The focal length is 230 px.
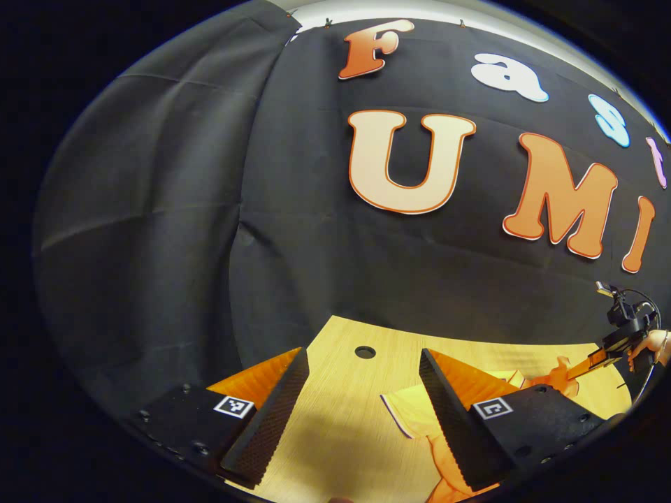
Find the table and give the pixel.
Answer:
(337, 433)

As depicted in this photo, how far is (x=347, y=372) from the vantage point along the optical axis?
48.1cm

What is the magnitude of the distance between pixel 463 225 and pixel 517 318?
1.236 feet

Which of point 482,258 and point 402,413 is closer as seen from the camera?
point 402,413

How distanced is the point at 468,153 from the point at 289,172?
47.9 cm

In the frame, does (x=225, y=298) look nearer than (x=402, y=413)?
No

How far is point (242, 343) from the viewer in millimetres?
687

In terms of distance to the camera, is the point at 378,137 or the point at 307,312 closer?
the point at 378,137

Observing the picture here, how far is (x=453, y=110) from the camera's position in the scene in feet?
1.324

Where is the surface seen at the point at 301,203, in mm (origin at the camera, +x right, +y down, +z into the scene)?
(-97, -151, 607)

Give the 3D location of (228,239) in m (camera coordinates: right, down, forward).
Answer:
(-0.312, -0.039, 0.600)

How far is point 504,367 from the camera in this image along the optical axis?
1.321 ft

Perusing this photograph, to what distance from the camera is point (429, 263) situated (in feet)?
1.851

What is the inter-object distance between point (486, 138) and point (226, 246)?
0.771 m

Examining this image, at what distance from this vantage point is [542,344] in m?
0.437

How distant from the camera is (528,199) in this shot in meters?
0.377

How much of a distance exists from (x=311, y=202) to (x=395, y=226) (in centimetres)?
24.1

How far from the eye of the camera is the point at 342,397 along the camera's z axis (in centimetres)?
39.3
